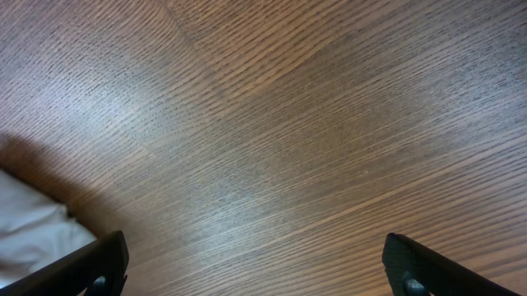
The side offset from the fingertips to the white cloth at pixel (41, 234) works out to 20.2 centimetres left.
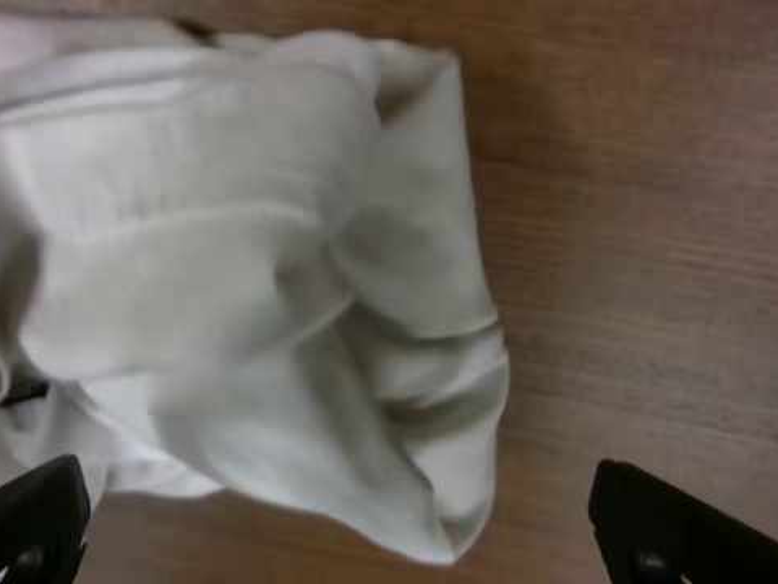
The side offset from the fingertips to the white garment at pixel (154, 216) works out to 4.9 centimetres left.
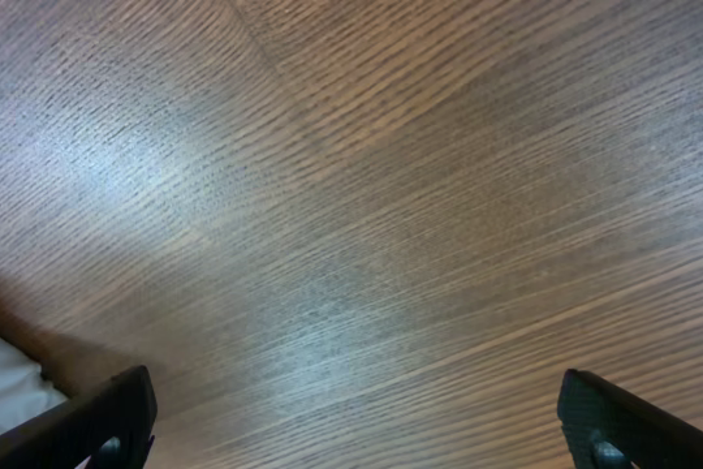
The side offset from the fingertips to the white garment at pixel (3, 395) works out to 21.6 centimetres left.
